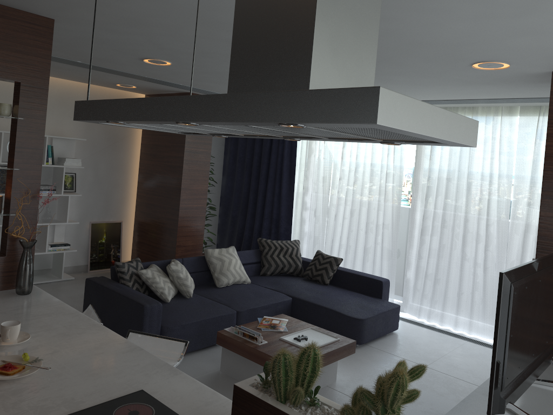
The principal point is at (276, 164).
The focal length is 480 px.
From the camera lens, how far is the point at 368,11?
1111 mm

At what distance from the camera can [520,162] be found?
5062mm

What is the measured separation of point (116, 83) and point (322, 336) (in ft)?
13.2

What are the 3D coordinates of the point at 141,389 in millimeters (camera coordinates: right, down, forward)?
(-551, 914, 1943)

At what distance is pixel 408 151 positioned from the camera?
6100 millimetres

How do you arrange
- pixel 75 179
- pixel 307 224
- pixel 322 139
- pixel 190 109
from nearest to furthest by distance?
pixel 190 109 → pixel 322 139 → pixel 75 179 → pixel 307 224

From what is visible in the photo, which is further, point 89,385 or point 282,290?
point 282,290

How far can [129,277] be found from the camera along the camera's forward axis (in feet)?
14.5

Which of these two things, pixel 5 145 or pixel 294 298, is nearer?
pixel 294 298

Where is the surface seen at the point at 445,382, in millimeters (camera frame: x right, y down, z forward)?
(1428, 1843, 4035)

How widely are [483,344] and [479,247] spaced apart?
40.1 inches

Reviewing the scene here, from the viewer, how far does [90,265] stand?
6564 millimetres

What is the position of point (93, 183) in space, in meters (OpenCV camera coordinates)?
(-2.52, 0.26, 6.58)

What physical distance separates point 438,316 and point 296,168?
2842 millimetres

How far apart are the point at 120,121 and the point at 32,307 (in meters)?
2.05

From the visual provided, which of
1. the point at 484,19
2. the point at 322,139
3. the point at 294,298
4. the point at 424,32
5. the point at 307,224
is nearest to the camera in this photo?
the point at 322,139

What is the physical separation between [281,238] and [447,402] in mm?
3801

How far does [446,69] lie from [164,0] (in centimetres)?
219

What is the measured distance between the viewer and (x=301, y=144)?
712cm

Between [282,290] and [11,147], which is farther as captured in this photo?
[282,290]

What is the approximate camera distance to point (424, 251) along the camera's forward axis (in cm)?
573

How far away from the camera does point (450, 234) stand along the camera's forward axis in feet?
18.2

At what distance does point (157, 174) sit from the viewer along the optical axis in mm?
6635
